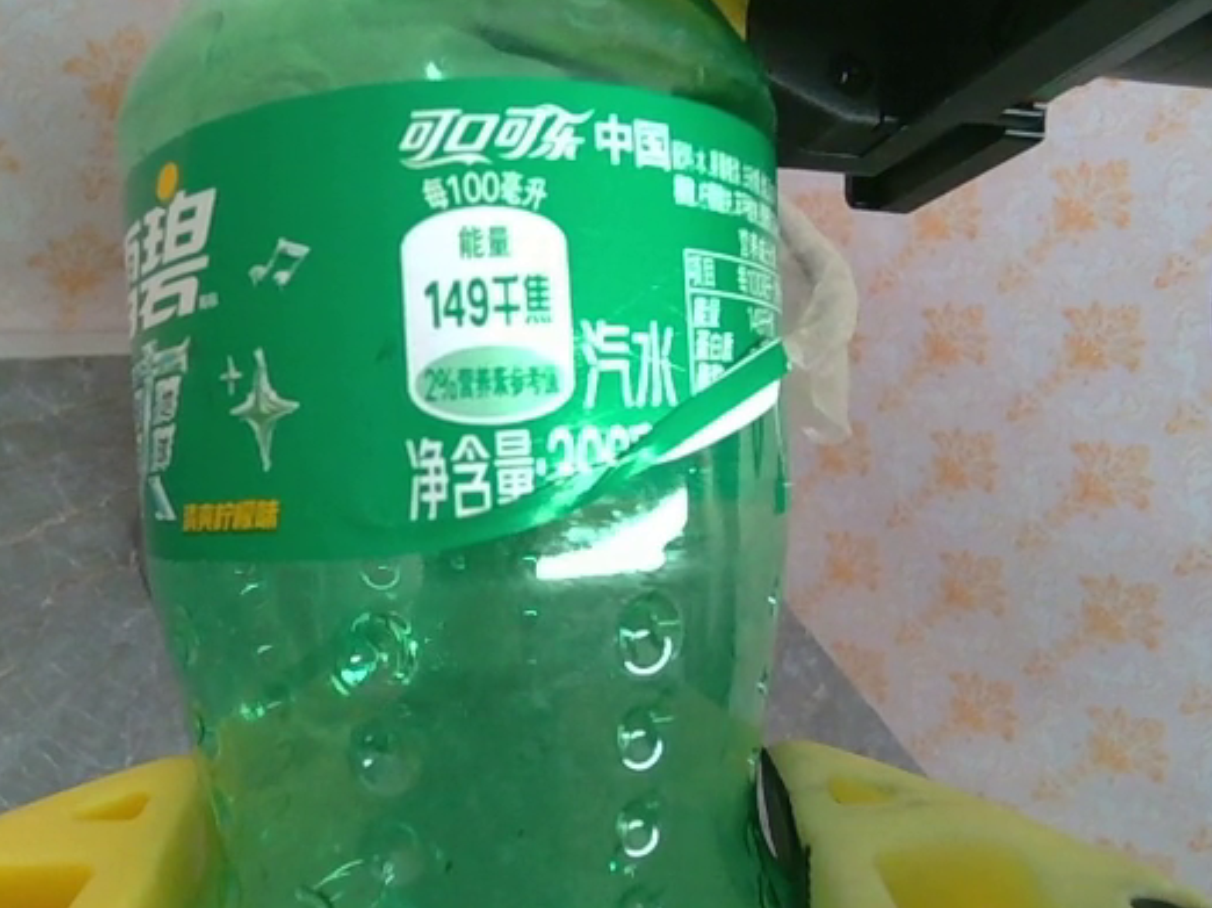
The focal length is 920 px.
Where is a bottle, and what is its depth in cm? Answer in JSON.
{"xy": [477, 597], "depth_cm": 6.0}
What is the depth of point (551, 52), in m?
0.063
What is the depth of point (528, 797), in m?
0.061
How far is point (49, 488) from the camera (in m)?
0.481
